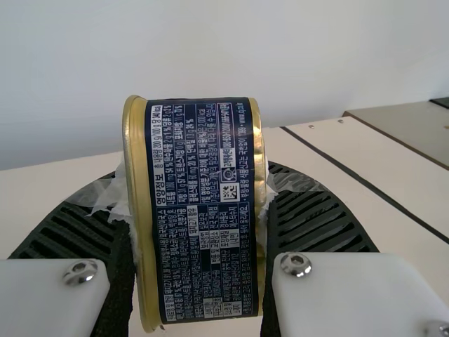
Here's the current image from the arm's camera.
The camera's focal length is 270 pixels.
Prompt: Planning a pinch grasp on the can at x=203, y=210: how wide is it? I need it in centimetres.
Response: 4.7 centimetres, roughly.

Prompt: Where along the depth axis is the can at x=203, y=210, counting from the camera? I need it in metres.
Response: Maybe 0.096 metres.

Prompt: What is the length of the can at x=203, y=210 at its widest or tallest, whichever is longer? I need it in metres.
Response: Approximately 0.083 metres.

